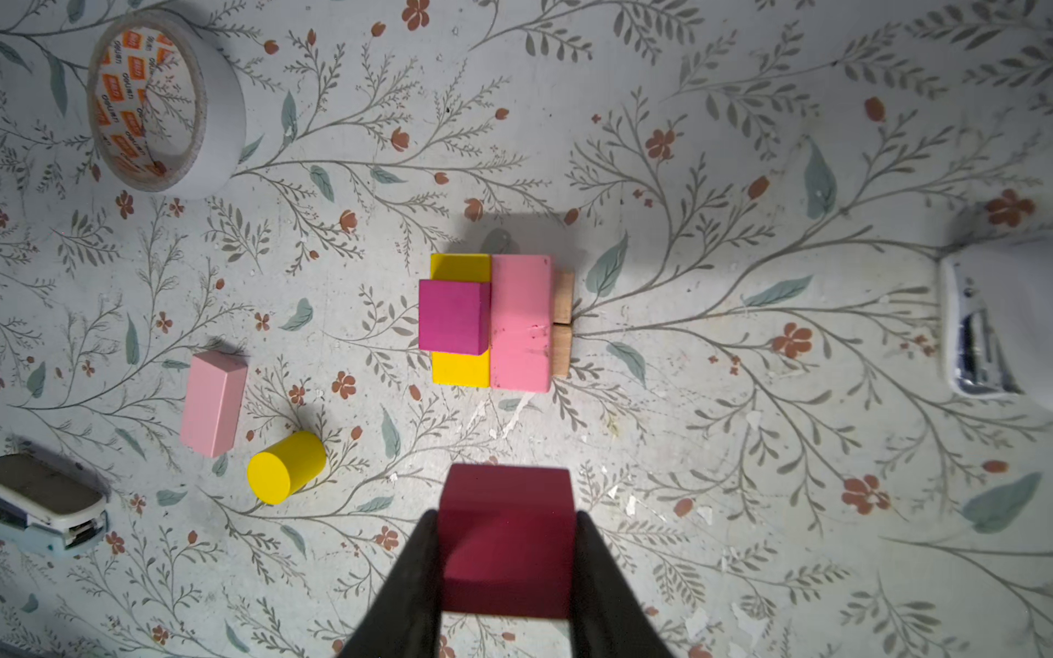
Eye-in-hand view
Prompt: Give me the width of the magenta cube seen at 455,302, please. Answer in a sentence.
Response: Measured across, the magenta cube seen at 455,302 comes to 3.1 centimeters.

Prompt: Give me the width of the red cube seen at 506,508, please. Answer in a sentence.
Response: Measured across, the red cube seen at 506,508 comes to 2.9 centimeters.

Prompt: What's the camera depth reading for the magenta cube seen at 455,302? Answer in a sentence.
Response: The camera depth at the magenta cube seen at 455,302 is 16.0 centimeters.

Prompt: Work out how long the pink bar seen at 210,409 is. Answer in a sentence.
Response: Lengthwise, the pink bar seen at 210,409 comes in at around 6.3 centimeters.

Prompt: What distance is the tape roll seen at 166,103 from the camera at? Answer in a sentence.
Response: In this image, the depth of the tape roll seen at 166,103 is roughly 23.7 centimeters.

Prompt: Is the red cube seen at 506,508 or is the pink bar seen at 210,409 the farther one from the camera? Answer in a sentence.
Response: Between the red cube seen at 506,508 and the pink bar seen at 210,409, the more distant from the lens is the pink bar.

